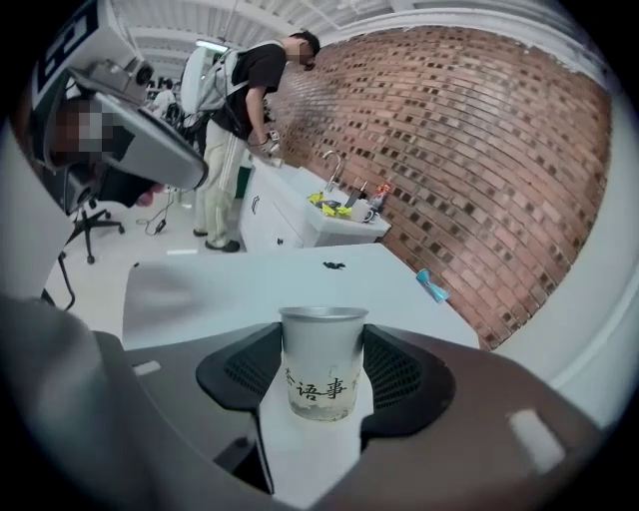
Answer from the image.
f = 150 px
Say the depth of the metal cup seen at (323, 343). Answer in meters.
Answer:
0.079m
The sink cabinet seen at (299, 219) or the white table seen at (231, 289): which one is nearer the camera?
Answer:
the white table
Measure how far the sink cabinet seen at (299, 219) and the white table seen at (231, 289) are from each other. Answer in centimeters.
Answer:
43.5cm
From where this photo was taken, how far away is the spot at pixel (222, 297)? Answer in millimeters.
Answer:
175mm
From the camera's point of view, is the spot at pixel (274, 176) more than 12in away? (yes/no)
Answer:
yes
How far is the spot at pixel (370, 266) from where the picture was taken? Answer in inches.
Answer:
17.3in
